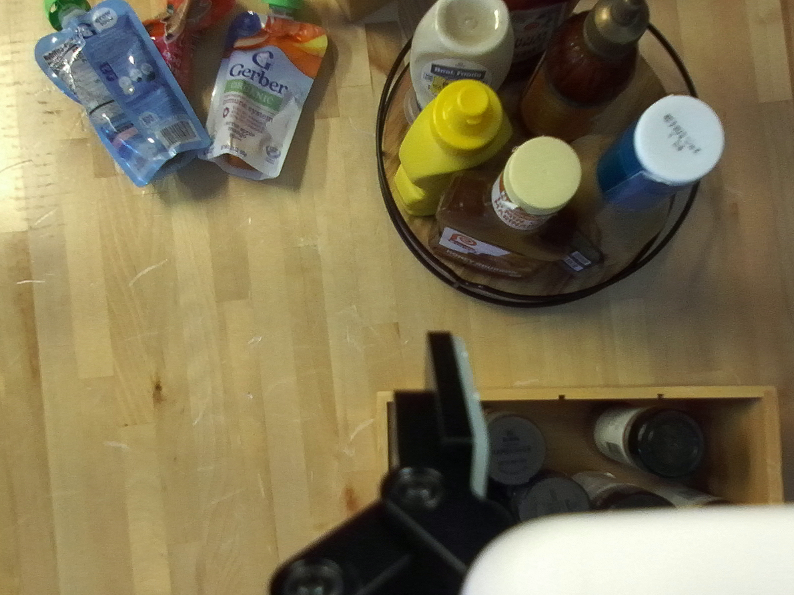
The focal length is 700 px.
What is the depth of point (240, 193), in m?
0.554
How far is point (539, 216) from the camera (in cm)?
34.3
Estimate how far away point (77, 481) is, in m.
0.543
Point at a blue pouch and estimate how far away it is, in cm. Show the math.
Location: (102, 63)
Edges: (89, 119), (165, 62)
Size in pixels = √((165 − 89)² + (119 − 62)²) = 95 px
Physical size ≈ 7.1 cm
Distance from the camera = focal length × physical size / size in pixels = 700 × 7.1 / 95 = 52.3 cm
